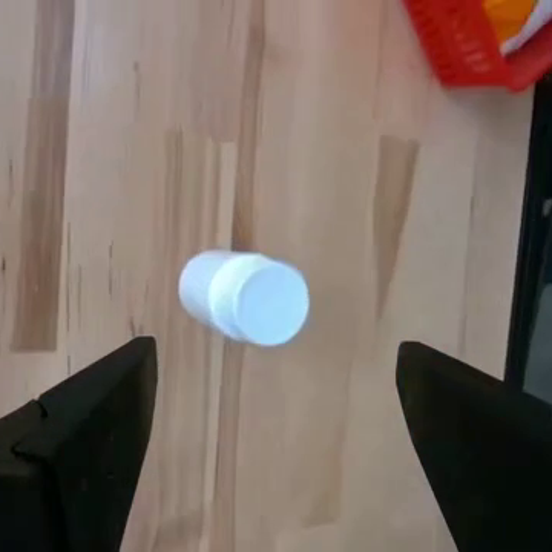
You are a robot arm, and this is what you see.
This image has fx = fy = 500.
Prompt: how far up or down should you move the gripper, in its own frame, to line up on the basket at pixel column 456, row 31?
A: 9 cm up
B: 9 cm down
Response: A

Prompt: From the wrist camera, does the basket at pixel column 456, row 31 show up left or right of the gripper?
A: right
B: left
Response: A

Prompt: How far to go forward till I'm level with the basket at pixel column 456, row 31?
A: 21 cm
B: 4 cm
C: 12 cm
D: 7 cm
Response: A

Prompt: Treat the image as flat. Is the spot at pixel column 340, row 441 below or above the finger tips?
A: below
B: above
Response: A

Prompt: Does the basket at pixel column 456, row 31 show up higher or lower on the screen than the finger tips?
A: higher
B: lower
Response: A

